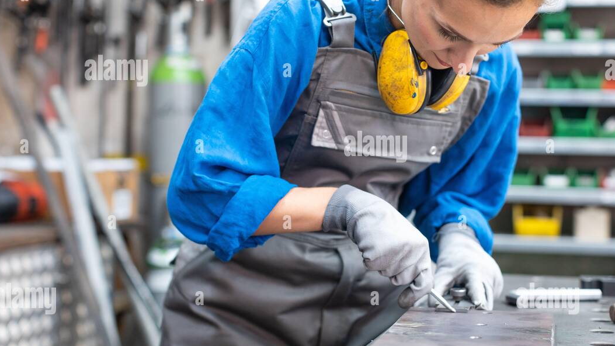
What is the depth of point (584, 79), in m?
3.48
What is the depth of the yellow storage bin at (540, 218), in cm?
353.7
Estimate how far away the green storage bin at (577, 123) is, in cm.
345.5
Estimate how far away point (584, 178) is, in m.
3.44
